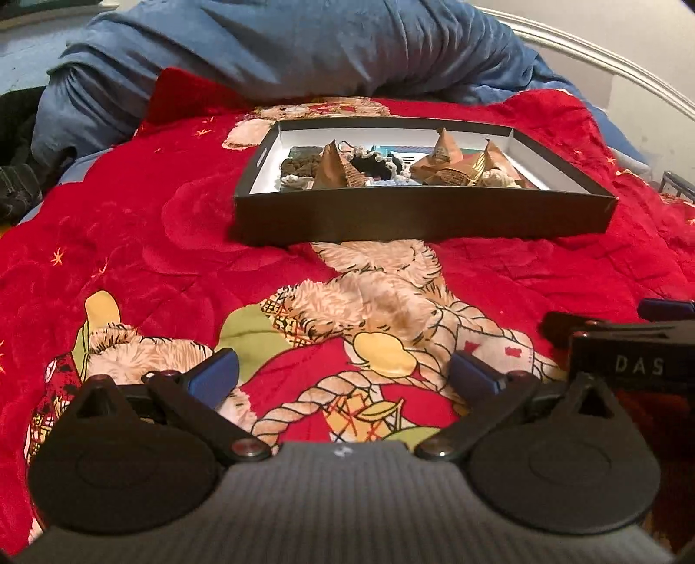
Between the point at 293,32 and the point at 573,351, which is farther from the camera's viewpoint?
the point at 293,32

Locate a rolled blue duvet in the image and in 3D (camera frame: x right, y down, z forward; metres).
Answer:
[278, 47], at (-0.126, -0.436, 0.496)

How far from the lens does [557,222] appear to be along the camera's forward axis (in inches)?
8.66

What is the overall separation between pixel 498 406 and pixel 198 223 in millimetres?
241

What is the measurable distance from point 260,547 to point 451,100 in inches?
35.35

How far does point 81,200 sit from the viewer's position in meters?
0.268

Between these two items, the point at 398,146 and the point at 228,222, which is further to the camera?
the point at 398,146

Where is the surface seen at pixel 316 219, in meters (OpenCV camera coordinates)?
(-0.019, -0.038, 0.213)

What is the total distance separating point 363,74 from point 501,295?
0.595m

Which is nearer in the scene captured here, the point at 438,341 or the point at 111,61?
the point at 438,341

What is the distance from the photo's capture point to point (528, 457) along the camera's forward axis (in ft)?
0.165

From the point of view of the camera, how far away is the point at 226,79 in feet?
1.675

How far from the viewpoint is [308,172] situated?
11.04 inches

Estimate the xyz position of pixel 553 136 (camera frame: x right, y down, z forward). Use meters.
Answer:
(0.416, -0.277, 0.502)

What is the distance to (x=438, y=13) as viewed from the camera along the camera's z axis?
509 mm

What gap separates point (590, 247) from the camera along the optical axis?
0.221 m

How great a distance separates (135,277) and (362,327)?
152 millimetres

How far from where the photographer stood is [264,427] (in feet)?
0.401
